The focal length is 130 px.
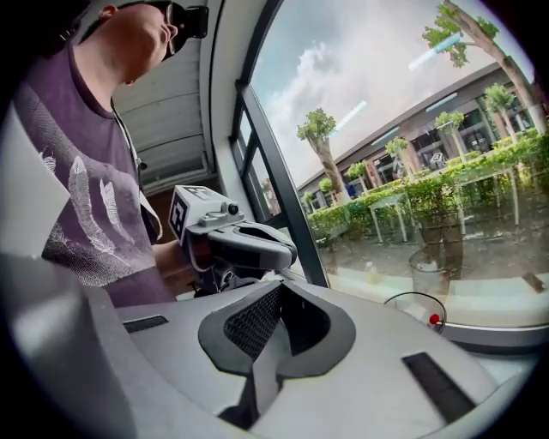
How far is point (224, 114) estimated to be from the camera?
1131mm

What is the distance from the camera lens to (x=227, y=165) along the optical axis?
4.712ft

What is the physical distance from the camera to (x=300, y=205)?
740mm

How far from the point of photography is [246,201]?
1439 mm

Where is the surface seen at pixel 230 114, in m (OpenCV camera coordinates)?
(-0.525, -1.129, 1.157)

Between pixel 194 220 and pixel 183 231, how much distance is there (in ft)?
0.071

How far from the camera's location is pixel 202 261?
154 millimetres

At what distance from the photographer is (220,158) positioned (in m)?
1.419

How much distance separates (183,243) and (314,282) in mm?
744

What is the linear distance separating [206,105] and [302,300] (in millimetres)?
1685

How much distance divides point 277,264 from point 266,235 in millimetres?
68

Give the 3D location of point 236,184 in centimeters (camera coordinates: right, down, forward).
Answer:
(-48.2, -37.2, 143.3)

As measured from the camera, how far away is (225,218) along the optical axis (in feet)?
0.586

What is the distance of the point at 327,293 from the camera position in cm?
7.6

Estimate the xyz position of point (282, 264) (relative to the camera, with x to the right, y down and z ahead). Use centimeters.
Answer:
(0.5, 4.9, 12.9)

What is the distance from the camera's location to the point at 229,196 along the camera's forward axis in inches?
54.64
